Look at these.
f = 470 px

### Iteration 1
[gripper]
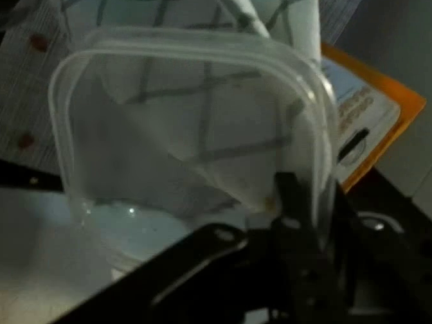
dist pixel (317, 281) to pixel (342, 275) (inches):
1.6
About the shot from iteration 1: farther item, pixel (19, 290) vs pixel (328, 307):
pixel (19, 290)
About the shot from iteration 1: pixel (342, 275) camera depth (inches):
5.2

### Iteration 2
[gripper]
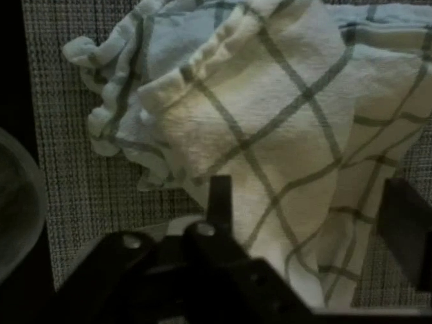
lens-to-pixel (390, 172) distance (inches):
11.2
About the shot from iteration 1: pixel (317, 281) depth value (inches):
3.8
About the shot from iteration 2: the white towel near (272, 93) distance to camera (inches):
8.2
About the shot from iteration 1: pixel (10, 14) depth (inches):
16.3
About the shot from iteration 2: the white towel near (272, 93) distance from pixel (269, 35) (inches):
1.0
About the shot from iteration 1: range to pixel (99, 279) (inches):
17.9
